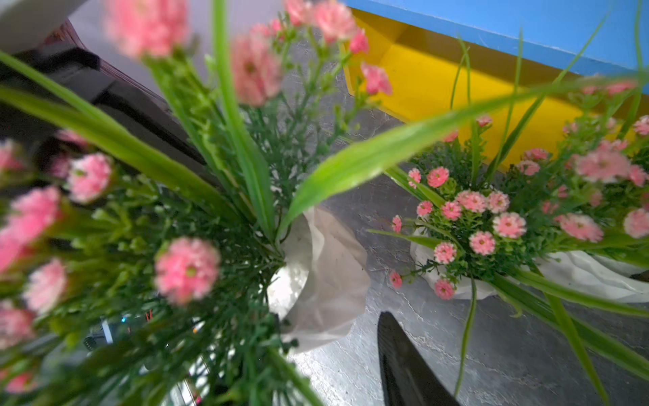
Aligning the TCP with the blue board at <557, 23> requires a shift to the right.
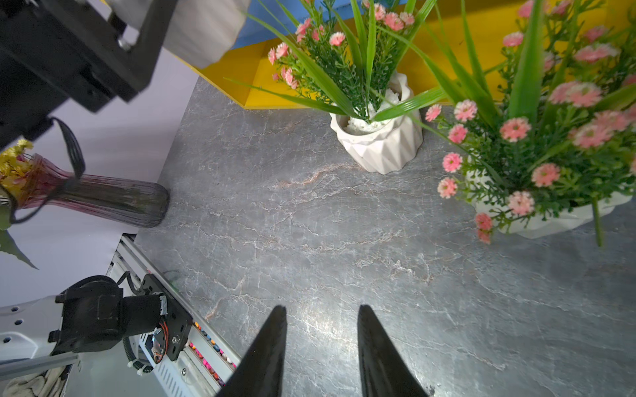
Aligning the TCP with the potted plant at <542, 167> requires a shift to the right.
